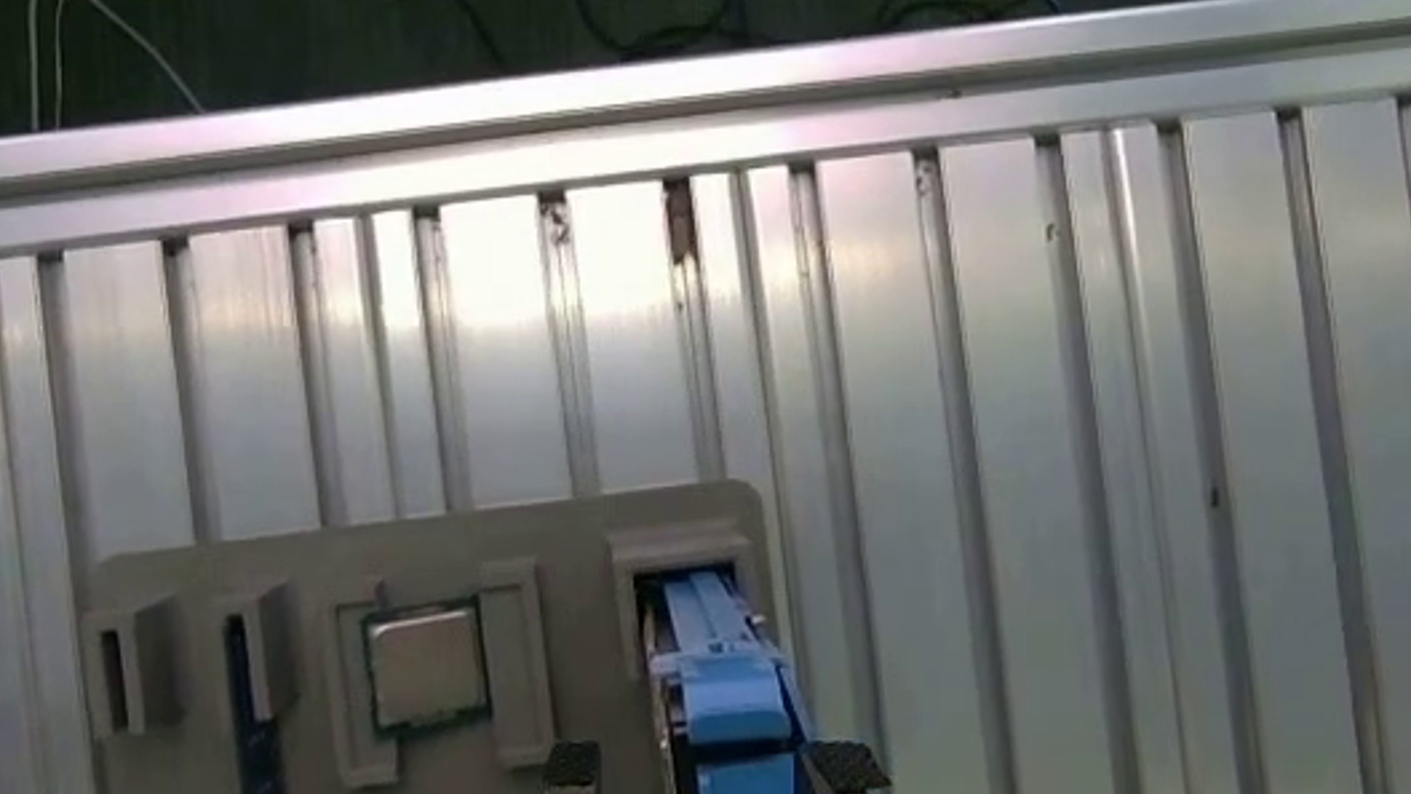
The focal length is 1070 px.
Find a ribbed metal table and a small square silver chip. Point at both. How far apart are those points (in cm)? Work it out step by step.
Ribbed metal table: at (1046, 399), depth ≈ 33.8 cm
Small square silver chip: at (426, 667), depth ≈ 31.4 cm
Gap in the image plane ≈ 20.8 cm
Depth gap = 33.8 - 31.4 = 2.4 cm
Distance = √(gap in the image plane² + depth gap²) = √(20.8² + 2.4²) = 20.9 cm
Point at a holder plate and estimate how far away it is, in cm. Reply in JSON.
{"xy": [458, 544], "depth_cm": 32.4}
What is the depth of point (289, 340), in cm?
33.3
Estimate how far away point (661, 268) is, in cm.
33.6
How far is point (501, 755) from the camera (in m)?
0.31
